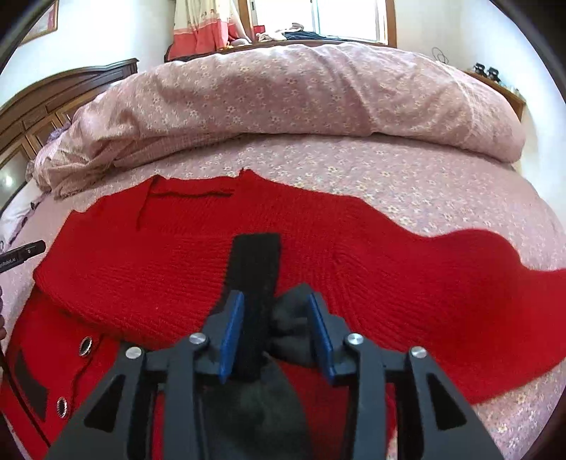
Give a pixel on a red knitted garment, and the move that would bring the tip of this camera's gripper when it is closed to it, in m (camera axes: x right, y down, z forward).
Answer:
(318, 255), offset (0.032, -0.027, 0.027)

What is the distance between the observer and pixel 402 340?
0.334ft

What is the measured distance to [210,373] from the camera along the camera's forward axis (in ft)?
0.206

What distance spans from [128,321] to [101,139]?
365mm

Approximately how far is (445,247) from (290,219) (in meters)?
0.134

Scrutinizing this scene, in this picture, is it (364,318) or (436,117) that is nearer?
(364,318)

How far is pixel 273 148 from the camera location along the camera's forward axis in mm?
303

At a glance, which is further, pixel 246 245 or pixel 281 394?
pixel 246 245

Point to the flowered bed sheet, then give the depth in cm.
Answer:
[442, 184], 21.3 cm

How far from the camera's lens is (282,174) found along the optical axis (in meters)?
0.253

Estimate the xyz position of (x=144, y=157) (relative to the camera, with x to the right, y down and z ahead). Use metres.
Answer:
(-0.244, -0.160, 0.336)

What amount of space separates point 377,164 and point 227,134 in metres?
0.238

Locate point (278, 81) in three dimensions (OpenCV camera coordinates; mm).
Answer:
(8, -227, 246)

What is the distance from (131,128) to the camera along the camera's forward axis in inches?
10.92

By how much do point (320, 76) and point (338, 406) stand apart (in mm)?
361

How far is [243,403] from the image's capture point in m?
0.088

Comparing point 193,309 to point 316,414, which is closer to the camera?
point 316,414

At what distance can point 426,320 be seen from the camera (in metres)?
0.103

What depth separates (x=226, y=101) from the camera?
0.871 feet
